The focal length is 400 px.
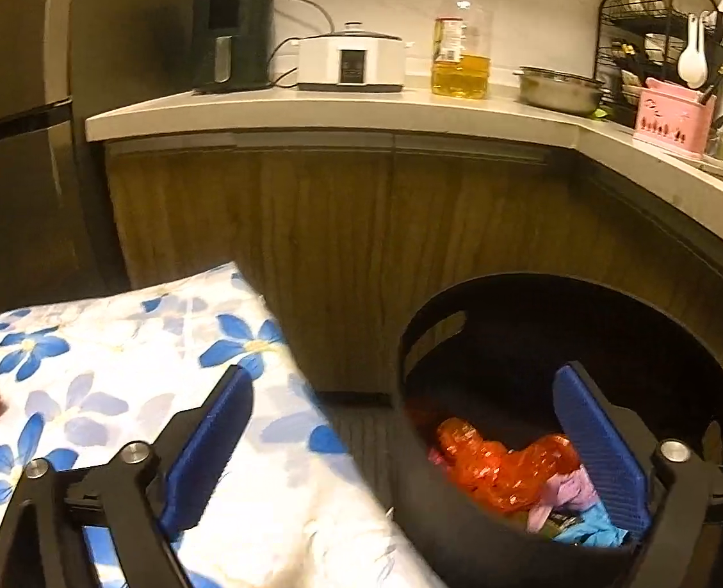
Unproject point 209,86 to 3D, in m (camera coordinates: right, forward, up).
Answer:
(-0.396, 0.843, 0.507)

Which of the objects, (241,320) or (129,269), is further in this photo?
(129,269)

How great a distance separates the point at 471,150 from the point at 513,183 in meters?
0.109

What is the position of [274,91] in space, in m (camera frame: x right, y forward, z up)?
(-0.211, 0.814, 0.460)

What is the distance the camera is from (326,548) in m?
0.186

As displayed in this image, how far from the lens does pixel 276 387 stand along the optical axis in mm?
303

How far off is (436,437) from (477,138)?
0.538 m

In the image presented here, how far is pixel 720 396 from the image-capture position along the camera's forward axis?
0.172 meters

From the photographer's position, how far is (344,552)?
185mm

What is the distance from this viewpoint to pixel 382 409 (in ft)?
3.348

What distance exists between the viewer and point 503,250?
0.768m

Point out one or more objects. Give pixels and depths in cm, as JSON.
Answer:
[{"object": "floral cushion", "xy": [291, 539], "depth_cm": 18.8}]

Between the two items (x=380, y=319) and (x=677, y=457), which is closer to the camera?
(x=677, y=457)

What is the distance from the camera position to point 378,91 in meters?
0.833

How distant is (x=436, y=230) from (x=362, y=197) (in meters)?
0.156

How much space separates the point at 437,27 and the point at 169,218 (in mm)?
790

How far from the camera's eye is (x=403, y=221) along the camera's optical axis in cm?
74.2

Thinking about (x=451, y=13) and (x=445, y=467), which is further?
(x=451, y=13)
